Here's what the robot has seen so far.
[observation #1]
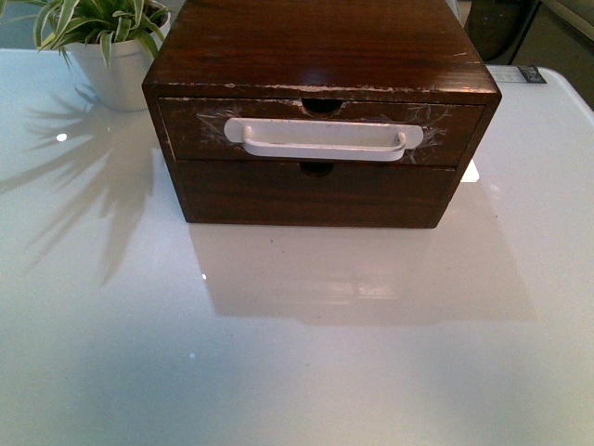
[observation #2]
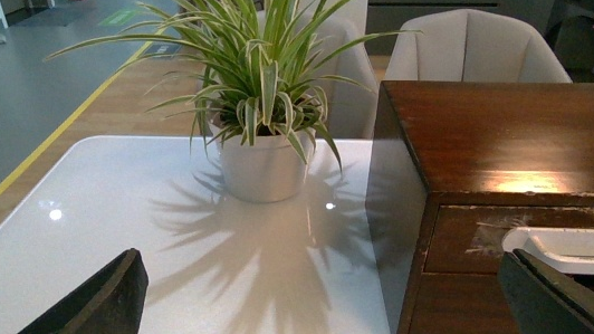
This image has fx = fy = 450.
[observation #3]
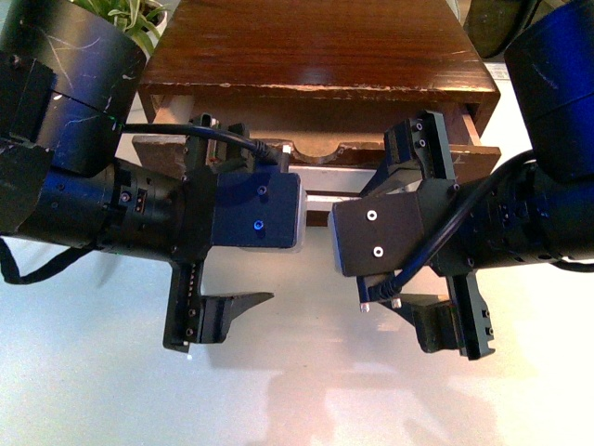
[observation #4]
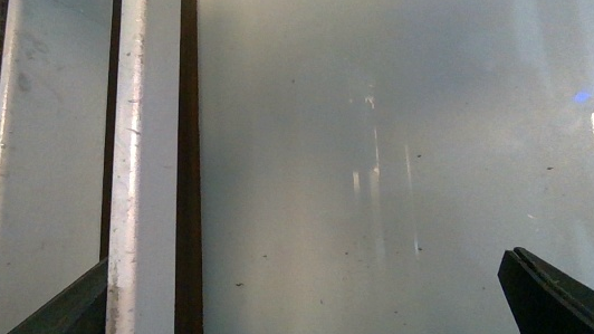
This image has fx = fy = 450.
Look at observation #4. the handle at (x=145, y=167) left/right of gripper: left
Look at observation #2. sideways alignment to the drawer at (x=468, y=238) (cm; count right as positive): 15.6
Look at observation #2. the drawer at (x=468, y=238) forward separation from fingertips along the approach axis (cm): 22.6
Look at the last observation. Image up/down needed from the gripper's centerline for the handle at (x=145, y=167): up
